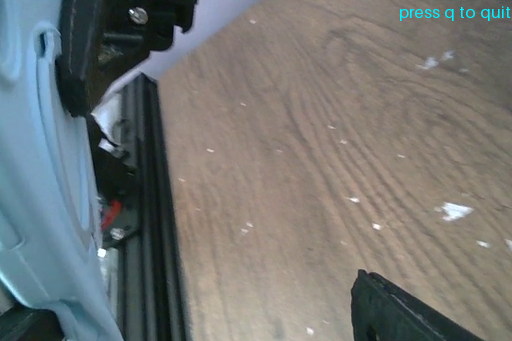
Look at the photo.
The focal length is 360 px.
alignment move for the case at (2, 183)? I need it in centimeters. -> left by 3.4; up by 4.6
